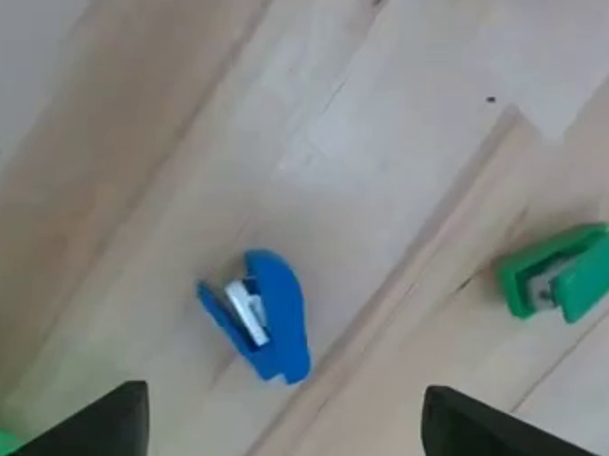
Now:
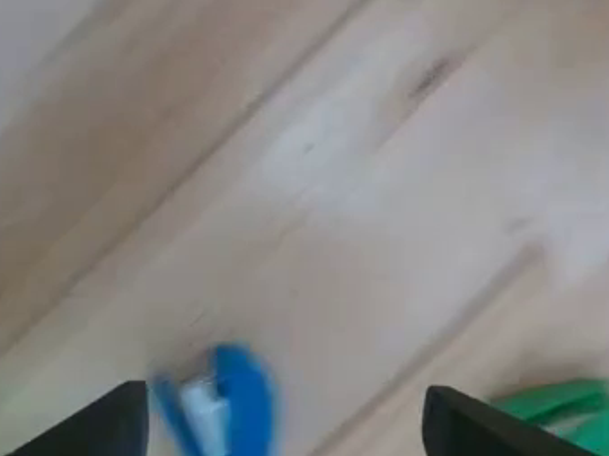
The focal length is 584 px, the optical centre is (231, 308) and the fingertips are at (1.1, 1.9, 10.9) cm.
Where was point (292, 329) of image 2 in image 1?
[306, 226]
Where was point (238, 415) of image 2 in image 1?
[272, 303]
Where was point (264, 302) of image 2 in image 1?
[278, 208]
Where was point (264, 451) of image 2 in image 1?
[301, 329]
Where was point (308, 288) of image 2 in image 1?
[313, 189]
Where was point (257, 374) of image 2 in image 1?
[282, 270]
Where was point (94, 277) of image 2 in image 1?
[137, 214]
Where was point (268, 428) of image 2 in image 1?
[301, 313]
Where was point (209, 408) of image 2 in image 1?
[248, 301]
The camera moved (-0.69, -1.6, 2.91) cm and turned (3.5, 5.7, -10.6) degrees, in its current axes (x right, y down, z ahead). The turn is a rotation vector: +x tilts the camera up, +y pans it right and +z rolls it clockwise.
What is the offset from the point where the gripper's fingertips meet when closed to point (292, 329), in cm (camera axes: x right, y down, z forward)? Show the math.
Match in image 1: (306, 226)
Lens distortion: small
Corrected for the turn = (306, 226) rotated by (-3.5, -5.7, 10.6) degrees = (258, 272)
Parallax in y = 272 - 329 = -57 px
Pixels from centre = 272 - 308 = -36 px
Depth = (focal length * move down - pixels from centre * move ahead) / parallax = (584 * (-1.6) - (-36) * 2.91) / (-57) = (-934.4 - (-104.76)) / (-57) = -829.64 / (-57) = 14.6 cm
Right of the camera = (x - centre x) * depth / focal length = (292 - 231) * 14.6 / 584 = 1.5 cm
Down from the camera = (y - centre y) * depth / focal length = (329 - 308) * 14.6 / 584 = 0.5 cm
Offset = (right, down, depth) - fingertips = (1.5, 0.5, 14.6) - (1.1, 1.9, 10.9) = (0.4, -1.4, 3.7) cm
Would closing now pinch that exact spot? no
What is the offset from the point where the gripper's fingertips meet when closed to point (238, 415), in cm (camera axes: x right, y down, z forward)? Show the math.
Match in image 1: (272, 303)
Lens distortion: small
Corrected for the turn = (272, 303) rotated by (-3.5, -5.7, 10.6) degrees = (211, 341)
Parallax in y = 341 - 415 = -74 px
Pixels from centre = 341 - 308 = 33 px
Depth = (focal length * move down - pixels from centre * move ahead) / parallax = (584 * (-1.6) - 33 * 2.91) / (-74) = (-934.4 - 96.03) / (-74) = -1030.43 / (-74) = 13.9 cm
Right of the camera = (x - centre x) * depth / focal length = (238 - 231) * 13.9 / 584 = 0.2 cm
Down from the camera = (y - centre y) * depth / focal length = (415 - 308) * 13.9 / 584 = 2.5 cm
Offset = (right, down, depth) - fingertips = (0.2, 2.5, 13.9) - (1.1, 1.9, 10.9) = (-0.9, 0.6, 3.0) cm
Would closing now pinch that exact spot? no
